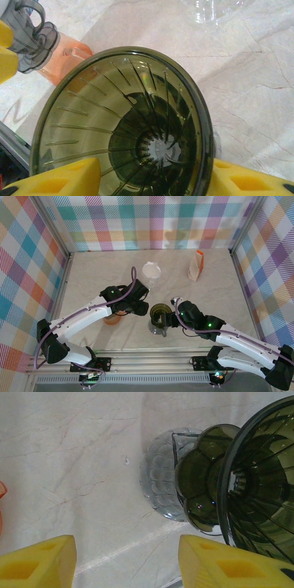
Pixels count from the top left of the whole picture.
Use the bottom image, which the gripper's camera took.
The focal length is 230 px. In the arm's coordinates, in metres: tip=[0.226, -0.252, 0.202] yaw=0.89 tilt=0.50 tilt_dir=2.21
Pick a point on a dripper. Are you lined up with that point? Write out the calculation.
Dripper: at (273, 495)
Spot straight below the gripper: (105, 494)
Offset right in the picture ≈ 0.116 m
Offset up in the picture ≈ 0.011 m
Picture right, in the arm's axes = (cos(yaw), sin(yaw)) = (cos(0.89), sin(0.89)) = (0.629, 0.777)
Picture up, in the arm's axes = (-sin(yaw), cos(yaw)) = (-0.777, 0.629)
Move = offset right × picture right + offset up × picture up = 0.116 × (0.629, 0.777) + 0.011 × (-0.777, 0.629) = (0.064, 0.097) m
Target = tip + move = (0.226, -0.252) + (0.064, 0.097) = (0.290, -0.155) m
Length of the move = √(0.064² + 0.097²) = 0.116 m
Lined up (within 0.02 m)? 0.116 ≥ 0.02, so no
